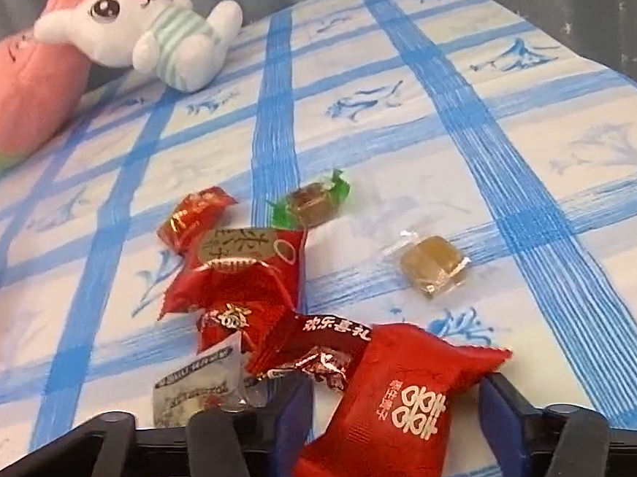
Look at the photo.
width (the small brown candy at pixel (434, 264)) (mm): 23
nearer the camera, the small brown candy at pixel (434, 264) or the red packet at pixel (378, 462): red packet
